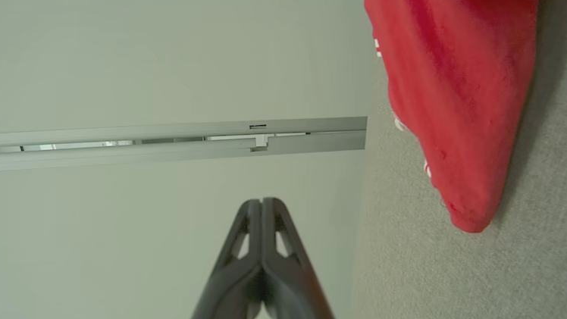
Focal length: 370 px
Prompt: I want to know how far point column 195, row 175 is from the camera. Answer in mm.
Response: 776 millimetres

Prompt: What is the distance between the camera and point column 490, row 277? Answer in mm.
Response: 193 millimetres

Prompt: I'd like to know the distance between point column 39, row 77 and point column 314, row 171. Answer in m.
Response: 0.570 metres

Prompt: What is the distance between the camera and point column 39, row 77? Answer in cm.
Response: 67.1 centimetres

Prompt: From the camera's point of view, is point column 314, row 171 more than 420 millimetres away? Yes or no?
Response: yes

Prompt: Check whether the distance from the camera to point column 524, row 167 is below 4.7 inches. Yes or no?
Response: no

